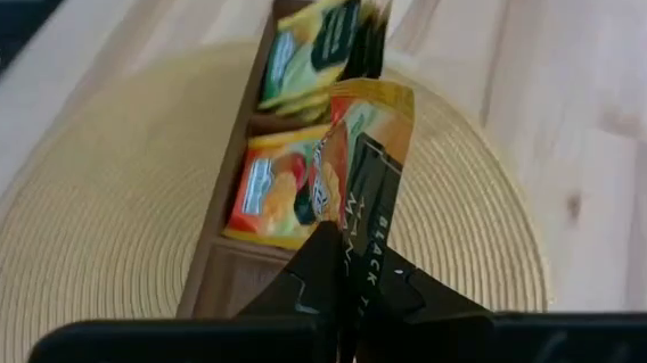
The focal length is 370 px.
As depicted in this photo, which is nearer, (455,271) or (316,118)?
(316,118)

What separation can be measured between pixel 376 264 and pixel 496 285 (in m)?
0.193

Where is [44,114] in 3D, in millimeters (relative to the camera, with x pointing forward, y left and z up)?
(279, 216, 52)

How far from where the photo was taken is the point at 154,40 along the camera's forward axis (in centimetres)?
30.9

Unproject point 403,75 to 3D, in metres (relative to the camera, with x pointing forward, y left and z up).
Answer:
(0.293, -0.062, 0.083)

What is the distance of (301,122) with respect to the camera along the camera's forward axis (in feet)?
0.694

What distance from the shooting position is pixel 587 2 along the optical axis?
32.5cm

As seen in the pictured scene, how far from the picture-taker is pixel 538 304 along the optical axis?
23.1 cm

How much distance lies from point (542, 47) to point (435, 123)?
4.78 inches

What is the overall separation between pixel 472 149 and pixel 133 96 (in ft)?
0.851

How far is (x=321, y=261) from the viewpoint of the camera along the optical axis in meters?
0.079

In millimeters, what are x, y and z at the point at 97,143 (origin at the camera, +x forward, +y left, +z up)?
(269, 168, 28)

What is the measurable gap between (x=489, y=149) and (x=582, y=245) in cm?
8.5

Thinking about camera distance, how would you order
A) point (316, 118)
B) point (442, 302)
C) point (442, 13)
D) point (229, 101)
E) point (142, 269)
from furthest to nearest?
1. point (442, 13)
2. point (229, 101)
3. point (142, 269)
4. point (316, 118)
5. point (442, 302)

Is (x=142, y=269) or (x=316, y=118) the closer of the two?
(x=316, y=118)

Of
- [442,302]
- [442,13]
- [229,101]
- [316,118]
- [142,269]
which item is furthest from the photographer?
[442,13]

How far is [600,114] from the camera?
28.3cm

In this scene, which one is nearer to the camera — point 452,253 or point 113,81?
point 452,253

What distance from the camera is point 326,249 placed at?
8.5 centimetres

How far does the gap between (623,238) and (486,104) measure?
0.415 feet

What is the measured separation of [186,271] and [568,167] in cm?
27.2

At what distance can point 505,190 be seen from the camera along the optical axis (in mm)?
259

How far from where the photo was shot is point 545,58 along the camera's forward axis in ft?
0.994
